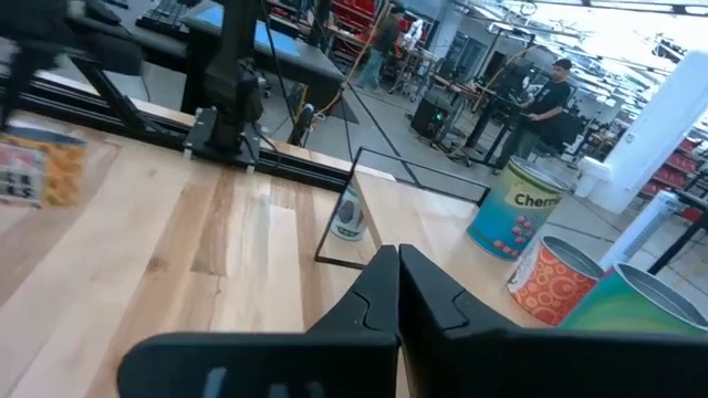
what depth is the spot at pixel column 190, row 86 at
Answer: I'd estimate 99.6 cm.
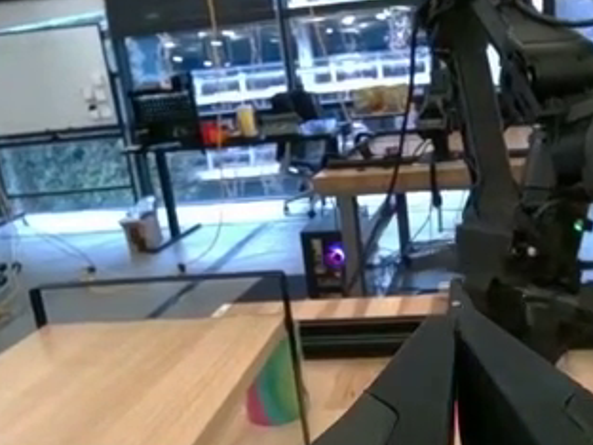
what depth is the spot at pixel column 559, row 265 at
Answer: I'd estimate 46.4 cm.
